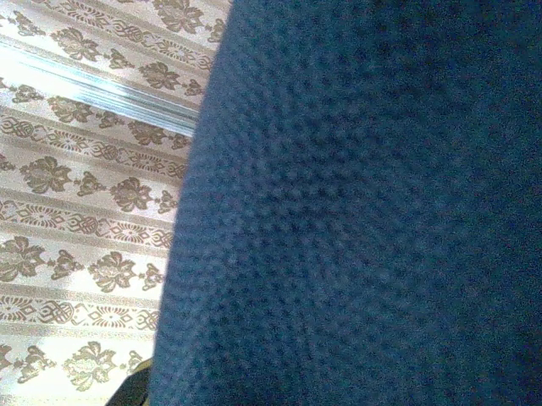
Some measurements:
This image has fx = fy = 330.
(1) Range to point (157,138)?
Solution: Approx. 660 millimetres
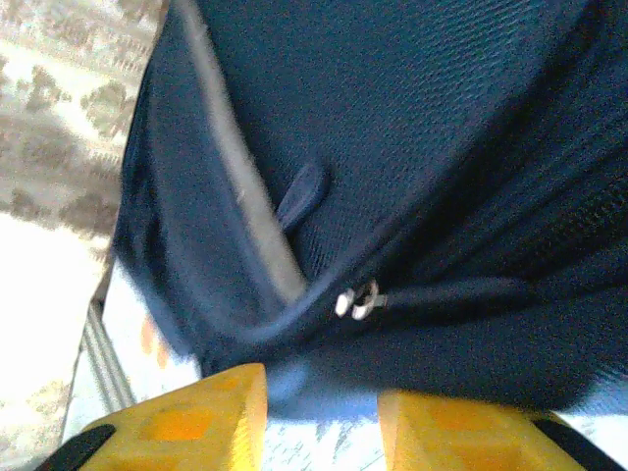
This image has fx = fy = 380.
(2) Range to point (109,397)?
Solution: Approx. 435 millimetres
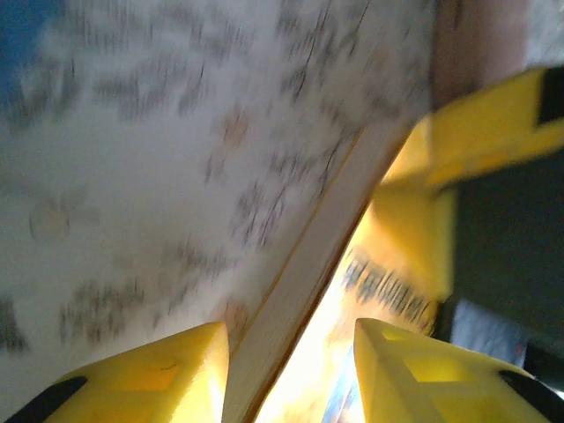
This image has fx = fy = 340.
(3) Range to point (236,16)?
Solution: Approx. 121 millimetres
